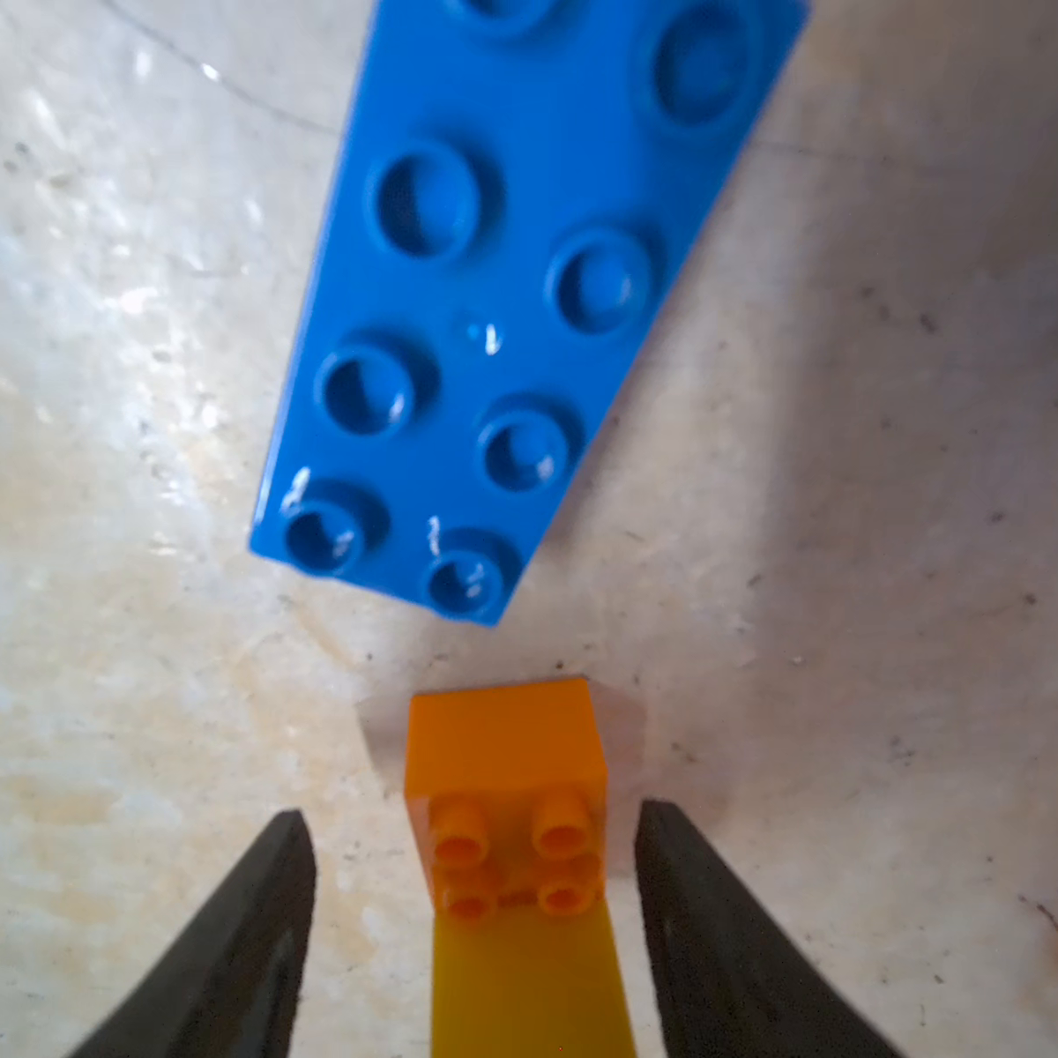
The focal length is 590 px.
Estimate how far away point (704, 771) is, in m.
0.123
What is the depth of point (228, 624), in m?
0.101
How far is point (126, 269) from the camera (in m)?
0.073
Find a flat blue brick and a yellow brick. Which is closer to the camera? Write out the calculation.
Flat blue brick: at (498, 302), depth ≈ 5.7 cm
Yellow brick: at (532, 980), depth ≈ 9.5 cm
Depths: 5.7 < 9.5
Closer to the camera: flat blue brick
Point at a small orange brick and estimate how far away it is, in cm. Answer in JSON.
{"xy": [503, 769], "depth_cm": 9.3}
